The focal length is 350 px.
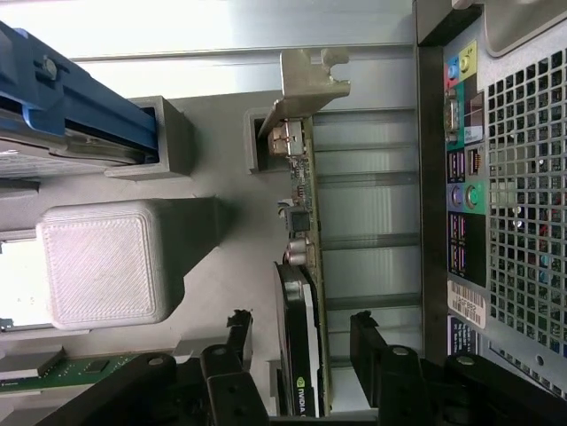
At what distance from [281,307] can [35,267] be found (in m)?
0.154

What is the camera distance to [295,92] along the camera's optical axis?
0.310ft

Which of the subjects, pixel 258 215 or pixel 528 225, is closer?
pixel 528 225

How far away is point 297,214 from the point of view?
148 mm

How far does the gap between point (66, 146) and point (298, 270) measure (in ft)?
0.330

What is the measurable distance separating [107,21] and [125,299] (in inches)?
8.17

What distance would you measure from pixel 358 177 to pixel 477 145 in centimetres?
7.2

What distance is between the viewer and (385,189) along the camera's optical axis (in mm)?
225

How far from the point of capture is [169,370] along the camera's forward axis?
0.094 meters

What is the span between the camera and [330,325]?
0.760 ft

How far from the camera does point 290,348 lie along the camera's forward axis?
146 millimetres

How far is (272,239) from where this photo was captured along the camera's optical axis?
0.731ft

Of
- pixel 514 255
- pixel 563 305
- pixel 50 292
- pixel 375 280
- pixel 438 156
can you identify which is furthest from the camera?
pixel 375 280

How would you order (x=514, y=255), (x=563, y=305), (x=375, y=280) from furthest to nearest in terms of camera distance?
1. (x=375, y=280)
2. (x=514, y=255)
3. (x=563, y=305)

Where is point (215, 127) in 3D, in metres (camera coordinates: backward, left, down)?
(-0.216, 0.041, -0.056)

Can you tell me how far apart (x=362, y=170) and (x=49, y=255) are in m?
0.184

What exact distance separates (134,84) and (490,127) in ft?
0.666

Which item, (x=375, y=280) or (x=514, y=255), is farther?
(x=375, y=280)

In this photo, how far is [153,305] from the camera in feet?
0.263

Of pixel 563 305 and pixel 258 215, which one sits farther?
pixel 258 215

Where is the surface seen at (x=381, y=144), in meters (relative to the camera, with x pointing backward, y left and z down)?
(-0.223, -0.063, -0.047)

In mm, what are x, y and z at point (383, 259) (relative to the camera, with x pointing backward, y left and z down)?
(-228, -66, 28)

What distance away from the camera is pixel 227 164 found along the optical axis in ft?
0.717
